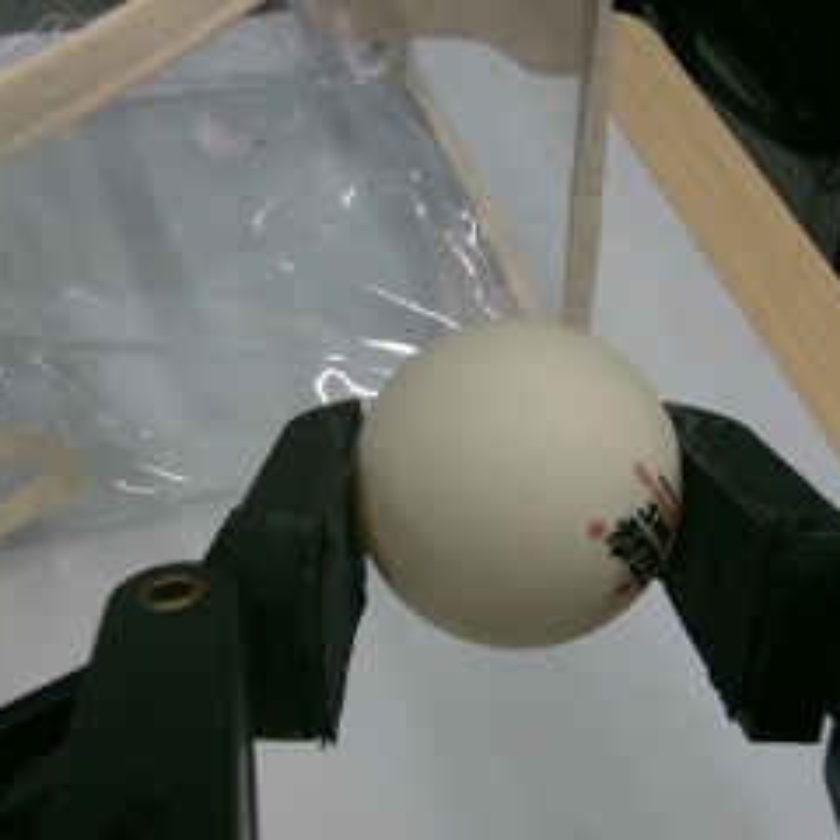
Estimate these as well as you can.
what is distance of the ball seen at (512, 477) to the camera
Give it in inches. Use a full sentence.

The ball seen at (512, 477) lies at roughly 3 in from the camera.

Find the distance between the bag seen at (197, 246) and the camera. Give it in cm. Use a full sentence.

The bag seen at (197, 246) lies at roughly 33 cm from the camera.

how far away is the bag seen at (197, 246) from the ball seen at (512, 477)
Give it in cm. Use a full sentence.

The estimated distance from the bag seen at (197, 246) to the ball seen at (512, 477) is 28 cm.

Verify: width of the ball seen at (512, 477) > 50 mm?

No

